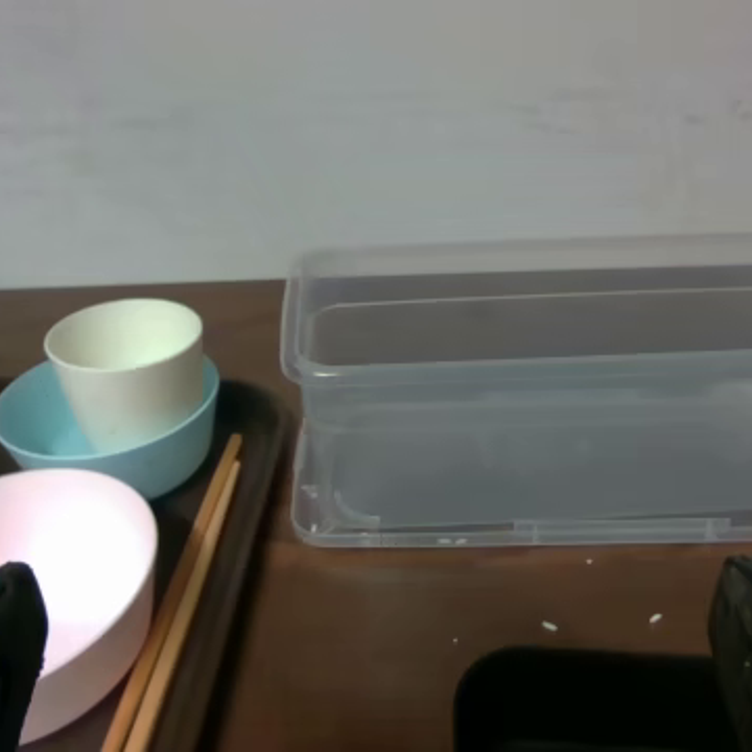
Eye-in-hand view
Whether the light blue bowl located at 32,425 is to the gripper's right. No.
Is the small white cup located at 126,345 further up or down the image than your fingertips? The small white cup located at 126,345 is further up in the image.
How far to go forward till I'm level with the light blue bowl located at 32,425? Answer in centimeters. Roughly 24.8 centimeters.
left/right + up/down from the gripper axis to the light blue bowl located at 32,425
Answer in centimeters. Go 18.1 centimeters to the left and 10.6 centimeters down.
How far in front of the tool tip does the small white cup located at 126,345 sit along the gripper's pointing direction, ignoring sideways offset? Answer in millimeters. 270 millimeters ahead.
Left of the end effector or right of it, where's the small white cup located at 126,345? Left!
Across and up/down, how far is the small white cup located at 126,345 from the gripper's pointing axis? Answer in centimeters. To center the small white cup located at 126,345 on the tool axis, the gripper moves 13.1 centimeters to the left and 6.9 centimeters down.
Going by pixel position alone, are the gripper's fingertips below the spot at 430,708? No.
